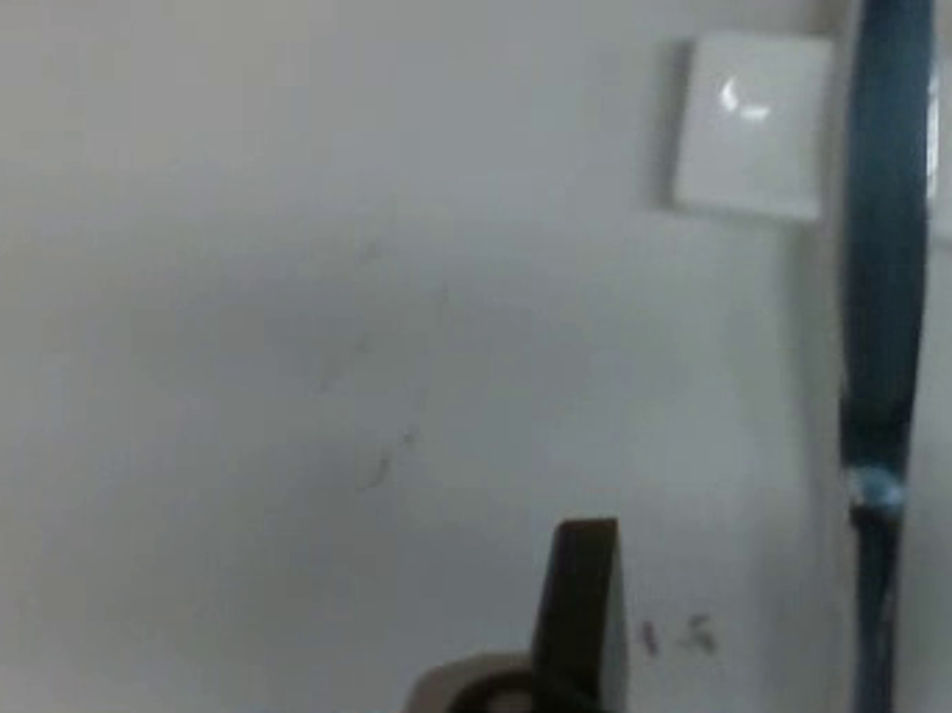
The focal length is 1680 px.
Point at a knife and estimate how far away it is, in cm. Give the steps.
Location: (886, 243)
Edge pixels: (842, 313), (923, 316)
Size in pixels = sqrt((923 - 842)**2 + (316 - 313)**2) = 81 px
Real size ~ 1.4 cm
Depth = focal length * real size / size in pixels = 1680 * 1.4 / 81 = 29.0 cm
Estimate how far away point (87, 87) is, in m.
0.32
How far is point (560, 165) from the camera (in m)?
0.31
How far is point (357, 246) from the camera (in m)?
0.31
